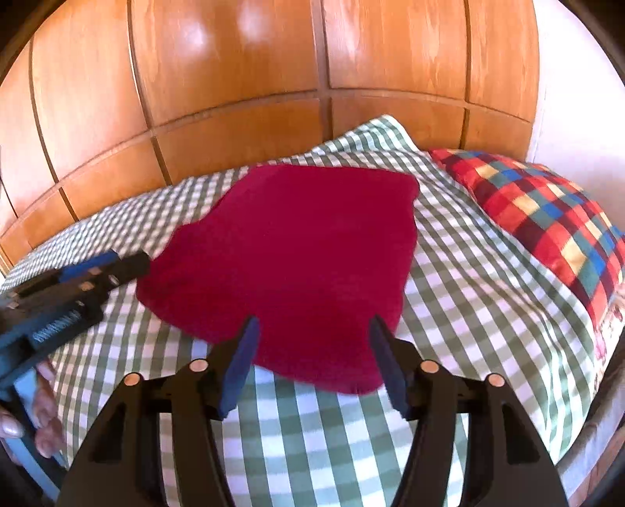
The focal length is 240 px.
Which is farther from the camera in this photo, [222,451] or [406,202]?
[406,202]

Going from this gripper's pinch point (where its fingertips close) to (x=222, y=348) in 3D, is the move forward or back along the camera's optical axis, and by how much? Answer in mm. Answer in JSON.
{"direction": "back", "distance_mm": 42}

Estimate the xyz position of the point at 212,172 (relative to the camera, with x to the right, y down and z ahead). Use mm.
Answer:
(-235, -210, 505)

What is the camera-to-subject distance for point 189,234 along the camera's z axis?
223 millimetres

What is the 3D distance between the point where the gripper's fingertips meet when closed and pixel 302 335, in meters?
0.032

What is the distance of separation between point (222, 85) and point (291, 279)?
1.549 feet

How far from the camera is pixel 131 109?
34.2cm

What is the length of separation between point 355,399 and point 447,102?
0.686 m

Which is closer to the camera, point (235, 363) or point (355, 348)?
point (235, 363)

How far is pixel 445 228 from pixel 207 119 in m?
0.510

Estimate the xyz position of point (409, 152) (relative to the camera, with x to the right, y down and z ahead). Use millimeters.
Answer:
(209, -237, 456)

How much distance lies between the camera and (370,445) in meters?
0.124

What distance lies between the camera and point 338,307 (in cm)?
16.9

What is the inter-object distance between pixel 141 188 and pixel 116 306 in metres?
0.403

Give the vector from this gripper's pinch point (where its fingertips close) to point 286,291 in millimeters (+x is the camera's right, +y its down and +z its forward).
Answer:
(-20, -15, 52)

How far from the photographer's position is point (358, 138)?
1.576 ft

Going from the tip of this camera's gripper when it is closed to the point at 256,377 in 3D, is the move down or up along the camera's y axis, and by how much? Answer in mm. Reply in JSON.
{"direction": "down", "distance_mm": 51}

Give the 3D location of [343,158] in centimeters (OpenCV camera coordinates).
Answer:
(6.2, -20.8, 45.1)

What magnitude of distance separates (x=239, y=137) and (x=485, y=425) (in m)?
0.574

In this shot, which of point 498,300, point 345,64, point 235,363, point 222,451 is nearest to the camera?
point 235,363

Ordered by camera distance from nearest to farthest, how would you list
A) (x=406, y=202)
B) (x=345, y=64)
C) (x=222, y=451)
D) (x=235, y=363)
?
(x=235, y=363) → (x=222, y=451) → (x=406, y=202) → (x=345, y=64)

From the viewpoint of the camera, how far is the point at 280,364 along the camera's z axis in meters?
0.153

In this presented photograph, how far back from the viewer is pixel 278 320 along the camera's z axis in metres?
0.166

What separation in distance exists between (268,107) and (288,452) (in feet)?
1.846

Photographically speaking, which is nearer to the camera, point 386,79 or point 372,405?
point 372,405

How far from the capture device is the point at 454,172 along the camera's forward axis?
0.349 meters

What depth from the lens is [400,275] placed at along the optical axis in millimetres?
193
